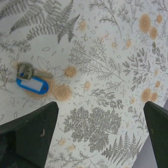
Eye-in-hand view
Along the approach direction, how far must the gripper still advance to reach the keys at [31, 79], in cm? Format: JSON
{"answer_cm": 7.0}
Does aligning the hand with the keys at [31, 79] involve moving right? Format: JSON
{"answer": false}
